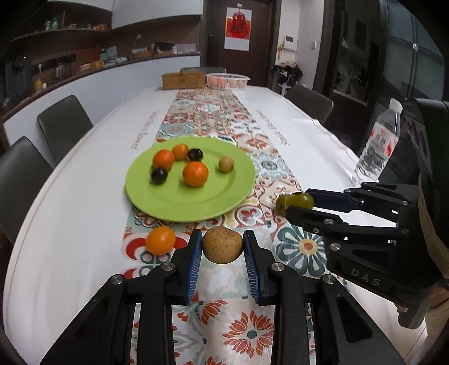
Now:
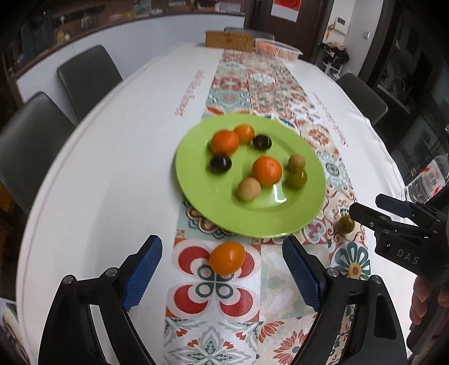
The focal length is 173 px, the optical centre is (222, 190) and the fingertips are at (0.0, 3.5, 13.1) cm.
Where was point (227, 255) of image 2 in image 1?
[158, 238]
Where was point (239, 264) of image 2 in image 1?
[170, 245]
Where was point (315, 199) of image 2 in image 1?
[243, 188]
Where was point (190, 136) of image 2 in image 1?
[138, 160]
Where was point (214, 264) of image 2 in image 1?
[150, 247]
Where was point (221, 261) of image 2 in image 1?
[154, 243]
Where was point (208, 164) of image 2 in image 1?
[151, 178]
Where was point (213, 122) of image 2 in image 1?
[157, 147]
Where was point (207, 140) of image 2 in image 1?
[151, 161]
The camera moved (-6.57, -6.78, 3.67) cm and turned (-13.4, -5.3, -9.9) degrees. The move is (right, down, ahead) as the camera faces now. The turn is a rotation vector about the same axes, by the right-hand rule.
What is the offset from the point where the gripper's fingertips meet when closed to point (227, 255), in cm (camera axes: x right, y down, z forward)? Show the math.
Match in image 1: (158, 238)
Lens distortion: small
Without the rotation = (158, 238) rotated by (13.4, 5.3, 9.9) degrees = (174, 186)
Disparity in y = 186 − 255 = -69 px
Pixels from centre = 186 − 190 = -4 px
Depth = (focal length × move down − pixels from centre × move ahead) ÷ disparity = (173 × (-6.78) − (-4) × 3.67) ÷ (-69) = (-1172.94 − (-14.68)) ÷ (-69) = -1158.26 ÷ (-69) = 16.8 cm
Right of the camera ≈ 0.5 cm
Down from the camera ≈ 6.6 cm
From the fingertips = (right, down, depth) − fingertips = (0.5, 6.6, 16.8) − (0.0, 3.5, 13.1) = (0.5, 3.1, 3.7) cm
Between the fingers? no
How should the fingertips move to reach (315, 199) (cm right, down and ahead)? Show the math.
Match in image 1: (243, 188)
Lens distortion: too large to triangulate
Estimated depth ≈ 21.0 cm
Right of the camera ≈ 12.7 cm
Down from the camera ≈ 1.2 cm
From the fingertips = (right, down, depth) − fingertips = (12.7, 1.2, 21.0) − (0.0, 3.5, 13.1) = (12.7, -2.3, 7.9) cm
Between the fingers? no
